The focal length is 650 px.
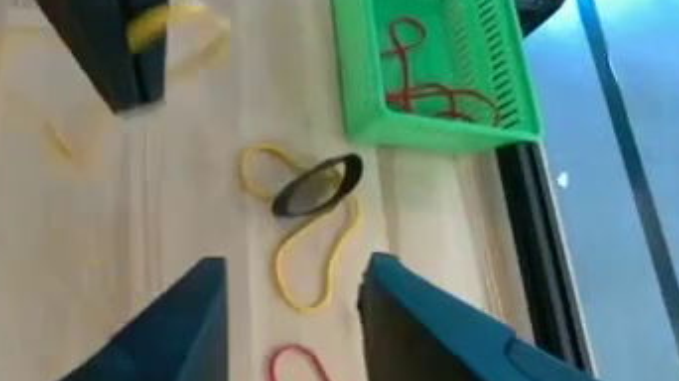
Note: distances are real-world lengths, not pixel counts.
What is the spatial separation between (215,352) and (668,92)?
92.78 inches

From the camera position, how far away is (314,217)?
0.37 m

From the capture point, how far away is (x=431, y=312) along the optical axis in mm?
85

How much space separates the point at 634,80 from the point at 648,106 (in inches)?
3.50

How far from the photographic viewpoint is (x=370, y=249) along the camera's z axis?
380 millimetres

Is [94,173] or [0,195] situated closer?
[0,195]

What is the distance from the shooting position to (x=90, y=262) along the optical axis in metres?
0.30

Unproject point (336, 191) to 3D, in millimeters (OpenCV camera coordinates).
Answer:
(-3, 0, 376)

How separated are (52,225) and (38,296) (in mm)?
35

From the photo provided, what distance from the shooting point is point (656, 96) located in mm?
2138

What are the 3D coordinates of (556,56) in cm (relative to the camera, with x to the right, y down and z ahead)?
(62.5, -39.4, 198.8)

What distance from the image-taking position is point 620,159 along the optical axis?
1.94 m

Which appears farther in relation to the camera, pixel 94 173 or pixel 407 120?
pixel 407 120

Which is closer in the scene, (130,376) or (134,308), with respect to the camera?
(130,376)

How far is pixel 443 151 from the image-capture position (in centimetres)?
42.2

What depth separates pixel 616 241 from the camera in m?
1.81

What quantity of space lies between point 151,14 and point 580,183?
182.3 centimetres
